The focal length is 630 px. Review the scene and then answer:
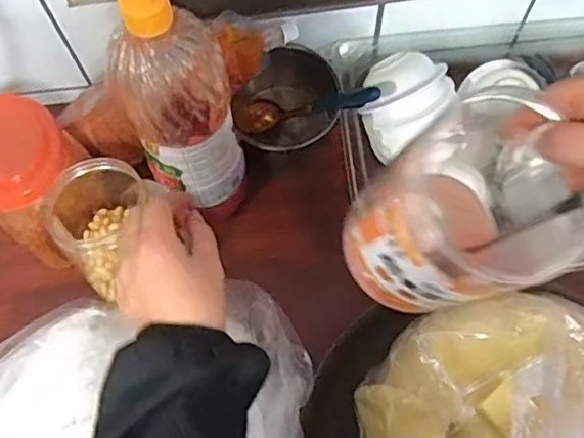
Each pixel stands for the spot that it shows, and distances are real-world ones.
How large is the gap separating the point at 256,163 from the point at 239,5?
0.486ft

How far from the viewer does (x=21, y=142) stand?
0.526 m

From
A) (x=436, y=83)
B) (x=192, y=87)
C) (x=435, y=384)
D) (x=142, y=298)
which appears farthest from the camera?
(x=436, y=83)

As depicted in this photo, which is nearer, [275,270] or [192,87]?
[192,87]

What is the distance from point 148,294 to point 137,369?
0.048 metres

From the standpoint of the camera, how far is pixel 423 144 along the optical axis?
318mm

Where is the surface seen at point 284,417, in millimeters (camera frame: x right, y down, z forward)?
(-6, 167, 519)

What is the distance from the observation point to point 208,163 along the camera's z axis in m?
0.523

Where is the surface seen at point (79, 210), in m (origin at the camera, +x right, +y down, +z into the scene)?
(-0.191, -0.007, 0.571)

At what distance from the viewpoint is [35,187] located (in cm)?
53.6

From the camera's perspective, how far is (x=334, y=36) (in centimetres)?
65.9

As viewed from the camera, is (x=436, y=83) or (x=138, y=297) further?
(x=436, y=83)

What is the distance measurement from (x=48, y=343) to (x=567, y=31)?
60.3 cm

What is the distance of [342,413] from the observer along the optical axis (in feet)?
1.821

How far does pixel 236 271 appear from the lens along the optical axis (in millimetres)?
653

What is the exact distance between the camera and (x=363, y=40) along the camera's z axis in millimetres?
662

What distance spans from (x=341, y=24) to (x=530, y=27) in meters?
0.204

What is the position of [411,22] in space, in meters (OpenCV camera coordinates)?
(0.123, -0.202, 0.665)

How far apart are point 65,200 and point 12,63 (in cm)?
17.2

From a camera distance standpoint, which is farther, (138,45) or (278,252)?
(278,252)

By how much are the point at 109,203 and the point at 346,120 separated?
237 millimetres

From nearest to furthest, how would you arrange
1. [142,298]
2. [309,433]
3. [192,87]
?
[142,298]
[192,87]
[309,433]

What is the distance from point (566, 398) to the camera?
441 millimetres
